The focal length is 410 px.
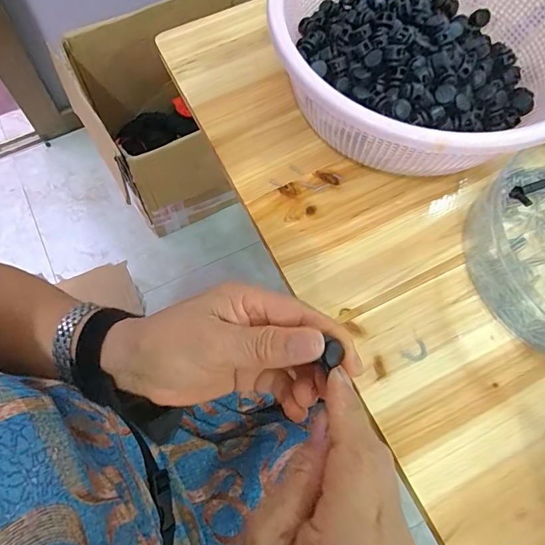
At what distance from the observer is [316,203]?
15.60 inches

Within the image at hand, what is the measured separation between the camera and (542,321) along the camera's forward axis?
0.361m

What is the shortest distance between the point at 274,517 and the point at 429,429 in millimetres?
187

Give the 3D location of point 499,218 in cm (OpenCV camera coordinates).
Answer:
(20.2, -4.9, 39.8)

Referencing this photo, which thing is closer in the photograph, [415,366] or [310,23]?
[415,366]

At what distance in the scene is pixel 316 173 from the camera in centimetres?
40.9

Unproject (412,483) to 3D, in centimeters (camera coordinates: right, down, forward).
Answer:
(9.9, 15.3, 31.4)

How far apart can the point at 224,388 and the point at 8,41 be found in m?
1.278

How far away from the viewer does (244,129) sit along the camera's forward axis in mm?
424

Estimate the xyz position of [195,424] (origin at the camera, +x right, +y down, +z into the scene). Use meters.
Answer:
(-0.101, 0.194, 0.521)

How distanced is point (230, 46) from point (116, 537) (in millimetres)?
486

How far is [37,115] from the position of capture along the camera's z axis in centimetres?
125.4

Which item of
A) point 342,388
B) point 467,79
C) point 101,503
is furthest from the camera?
point 467,79

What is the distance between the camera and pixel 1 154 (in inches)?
50.01

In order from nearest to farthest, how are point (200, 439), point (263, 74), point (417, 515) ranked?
point (263, 74) < point (200, 439) < point (417, 515)

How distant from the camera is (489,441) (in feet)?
1.086

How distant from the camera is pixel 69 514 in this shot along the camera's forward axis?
0.224 metres

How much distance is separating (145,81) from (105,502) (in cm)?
117.7

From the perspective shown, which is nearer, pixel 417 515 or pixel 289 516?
pixel 289 516

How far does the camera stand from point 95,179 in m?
1.253

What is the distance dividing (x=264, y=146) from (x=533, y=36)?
0.323 meters

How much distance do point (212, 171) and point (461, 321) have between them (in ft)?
2.418

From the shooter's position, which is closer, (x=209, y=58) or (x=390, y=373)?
(x=390, y=373)
